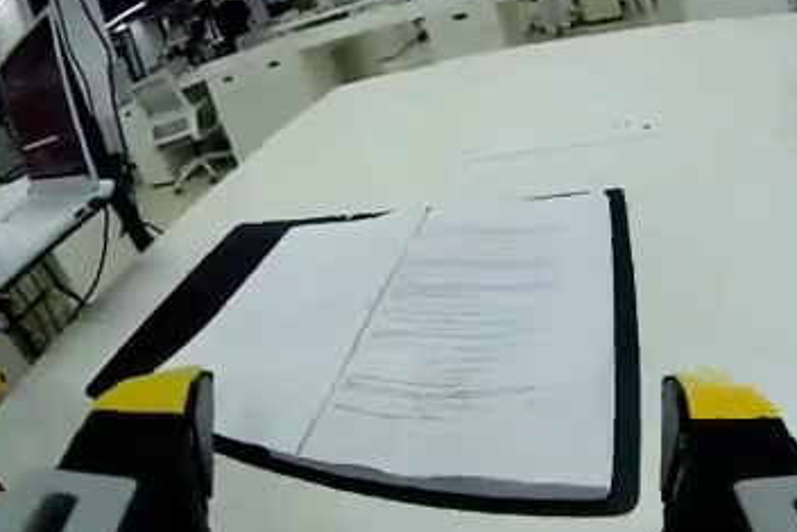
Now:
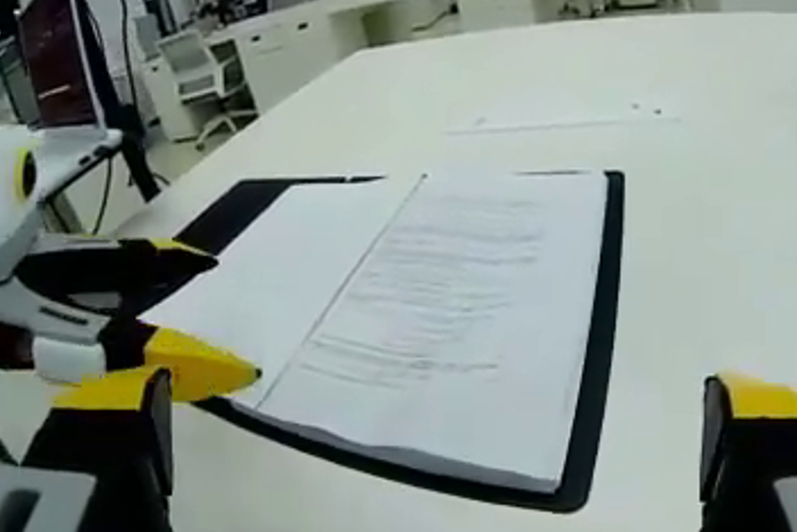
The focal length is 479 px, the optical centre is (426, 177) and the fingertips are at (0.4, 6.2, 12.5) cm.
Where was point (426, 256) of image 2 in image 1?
[445, 288]
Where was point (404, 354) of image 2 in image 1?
[439, 385]
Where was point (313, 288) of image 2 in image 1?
[334, 329]
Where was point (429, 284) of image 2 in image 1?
[452, 314]
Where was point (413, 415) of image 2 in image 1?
[457, 443]
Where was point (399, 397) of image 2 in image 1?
[441, 427]
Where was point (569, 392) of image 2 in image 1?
[606, 406]
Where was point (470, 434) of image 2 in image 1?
[517, 455]
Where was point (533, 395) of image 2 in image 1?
[572, 412]
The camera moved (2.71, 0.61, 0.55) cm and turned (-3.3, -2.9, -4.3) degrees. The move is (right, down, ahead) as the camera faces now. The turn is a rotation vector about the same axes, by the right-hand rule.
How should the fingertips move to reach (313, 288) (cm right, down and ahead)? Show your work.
In image 1: (334, 329)
Lens distortion: small
Corrected for the turn = (334, 329) rotated by (3.3, 2.9, 4.3) degrees = (350, 292)
Disparity in x = 350 - 313 = 37 px
Pixels from centre = 350 - 426 = -76 px
Depth = (focal length * move right - pixels from centre * move ahead) / disparity = (479 * 2.71 - (-76) * 0.55) / 37 = (1298.09 - (-41.8)) / 37 = 1339.89 / 37 = 36.2 cm
Right of the camera: about -8.8 cm
Down from the camera: about 8.7 cm
From the fingertips = (right, down, depth) - fingertips = (-8.8, 8.7, 36.2) - (0.4, 6.2, 12.5) = (-9.2, 2.5, 23.7) cm
Between the fingers? no
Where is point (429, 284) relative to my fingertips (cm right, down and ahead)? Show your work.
In image 1: (452, 314)
Lens distortion: small
Corrected for the turn = (452, 314) rotated by (3.3, 2.9, 4.3) degrees = (467, 287)
Disparity in x = 467 - 429 = 38 px
Pixels from centre = 467 - 426 = 41 px
Depth = (focal length * move right - pixels from centre * move ahead) / disparity = (479 * 2.71 - 41 * 0.55) / 38 = (1298.09 - 22.55) / 38 = 1275.54 / 38 = 33.6 cm
Right of the camera = (x - centre x) * depth / focal length = (429 - 426) * 33.6 / 479 = 0.2 cm
Down from the camera = (y - centre y) * depth / focal length = (284 - 177) * 33.6 / 479 = 7.5 cm
From the fingertips = (right, down, depth) - fingertips = (0.2, 7.5, 33.6) - (0.4, 6.2, 12.5) = (-0.2, 1.3, 21.1) cm
Between the fingers? no
